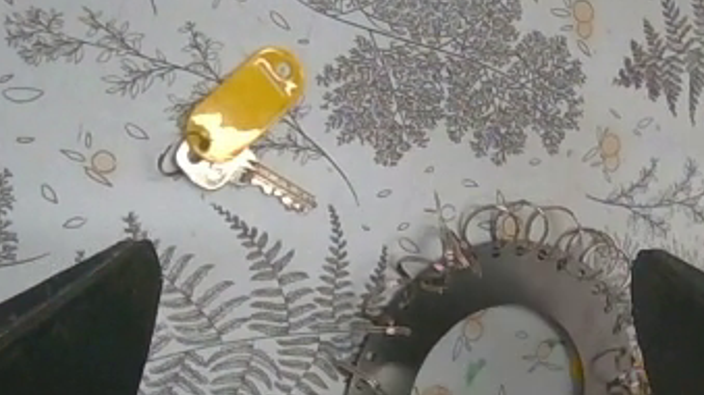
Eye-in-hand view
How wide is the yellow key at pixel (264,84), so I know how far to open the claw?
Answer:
0.02 m.
